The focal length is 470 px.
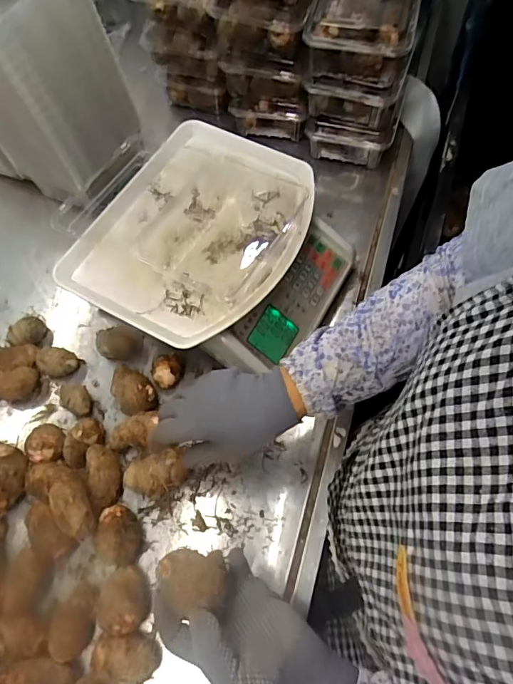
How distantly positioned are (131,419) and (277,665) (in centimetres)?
30.8

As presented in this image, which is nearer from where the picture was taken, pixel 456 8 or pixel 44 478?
pixel 44 478

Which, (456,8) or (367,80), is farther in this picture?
(456,8)

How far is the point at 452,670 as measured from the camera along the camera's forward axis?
9.35 inches

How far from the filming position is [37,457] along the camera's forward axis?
541mm

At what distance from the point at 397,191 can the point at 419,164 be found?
0.14m

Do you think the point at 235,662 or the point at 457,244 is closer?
the point at 235,662

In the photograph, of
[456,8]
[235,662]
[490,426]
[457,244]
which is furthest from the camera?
[456,8]

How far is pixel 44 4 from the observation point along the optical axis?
0.55 m

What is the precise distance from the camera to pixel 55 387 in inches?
24.34

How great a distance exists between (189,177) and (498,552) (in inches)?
20.35

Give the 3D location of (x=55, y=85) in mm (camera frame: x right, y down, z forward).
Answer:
(-256, -327, 600)

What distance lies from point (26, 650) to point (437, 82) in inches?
49.77

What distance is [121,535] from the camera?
0.48 meters

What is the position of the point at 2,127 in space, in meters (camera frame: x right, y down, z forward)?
(-0.346, -0.293, 0.643)

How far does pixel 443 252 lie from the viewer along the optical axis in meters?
0.43

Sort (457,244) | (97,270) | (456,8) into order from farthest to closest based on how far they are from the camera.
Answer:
(456,8) → (97,270) → (457,244)

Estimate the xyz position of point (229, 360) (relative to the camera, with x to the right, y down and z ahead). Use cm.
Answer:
(-3.2, 2.2, 56.9)

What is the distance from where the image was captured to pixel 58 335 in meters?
0.67

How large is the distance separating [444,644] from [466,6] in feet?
3.89

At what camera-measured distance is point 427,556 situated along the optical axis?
0.26 metres

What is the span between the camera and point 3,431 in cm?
60.9

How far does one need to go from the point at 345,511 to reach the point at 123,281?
34.9 centimetres
